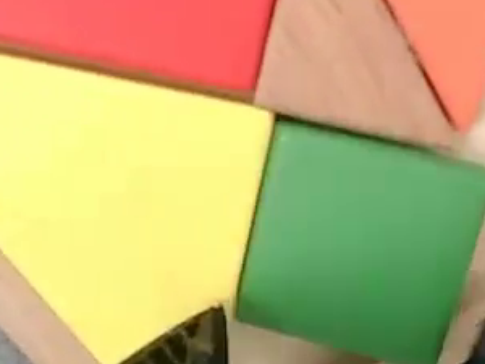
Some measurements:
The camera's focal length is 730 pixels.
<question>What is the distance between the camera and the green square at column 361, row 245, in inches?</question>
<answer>4.8 inches</answer>
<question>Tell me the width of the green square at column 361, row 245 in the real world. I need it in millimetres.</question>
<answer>37 millimetres</answer>
